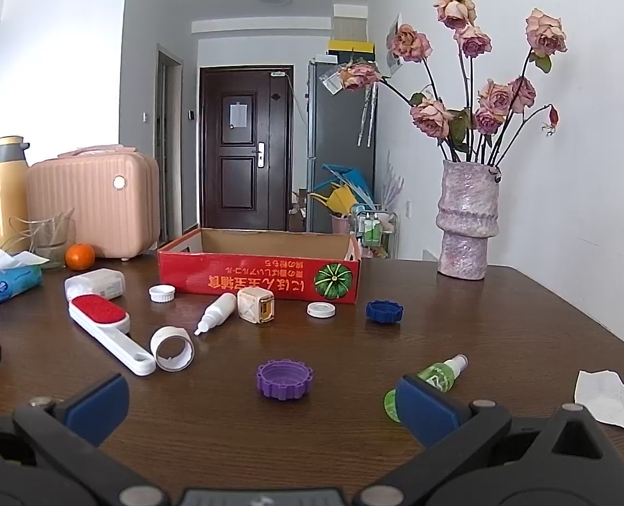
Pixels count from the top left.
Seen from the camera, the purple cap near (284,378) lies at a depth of 39 centimeters.
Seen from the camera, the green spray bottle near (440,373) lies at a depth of 38 centimeters.
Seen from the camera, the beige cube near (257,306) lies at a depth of 54 centimeters.
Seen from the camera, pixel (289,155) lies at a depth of 499 centimeters.
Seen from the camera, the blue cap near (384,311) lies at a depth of 57 centimeters.
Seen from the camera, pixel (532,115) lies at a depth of 85 centimeters.
